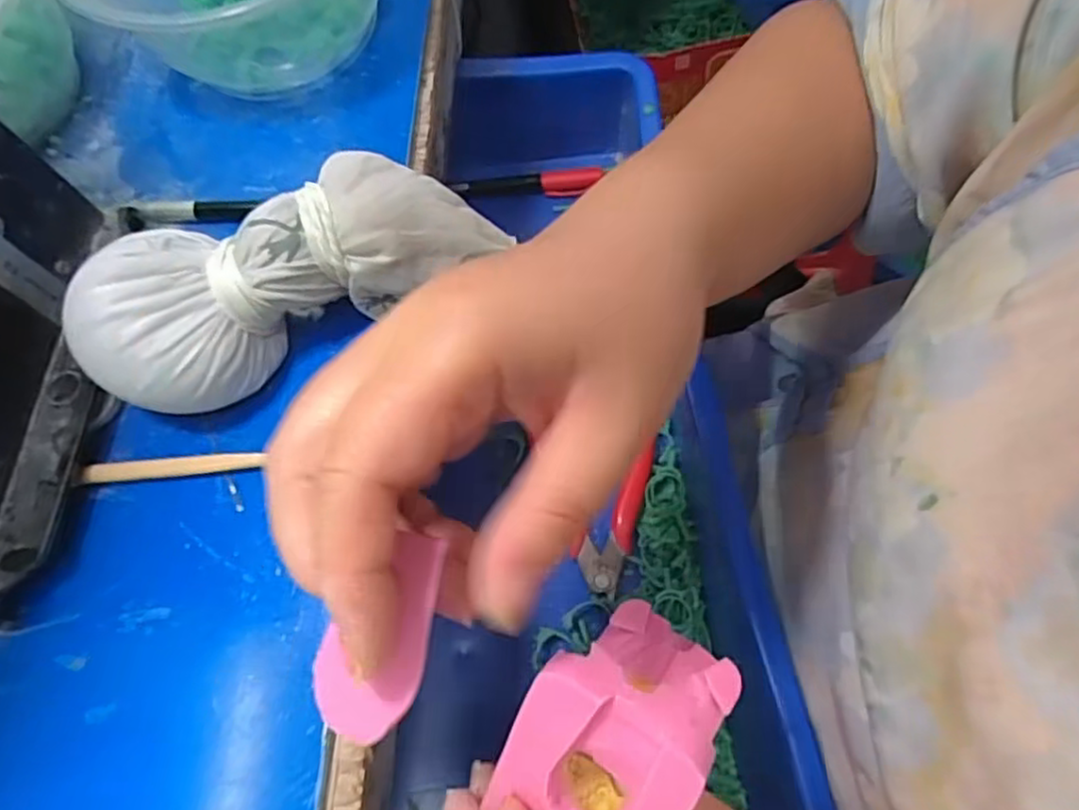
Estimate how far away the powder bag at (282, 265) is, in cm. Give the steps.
Endpoints: (89, 379), (436, 180)
Real span ≈ 14.0 cm
Apparent span = √((436 - 89)² + (379 - 180)²) = 400 px
Focal length ≈ 690 px
Distance from the camera = focal length × real span / apparent span = 690 × 14.0 / 400 = 24.1 cm
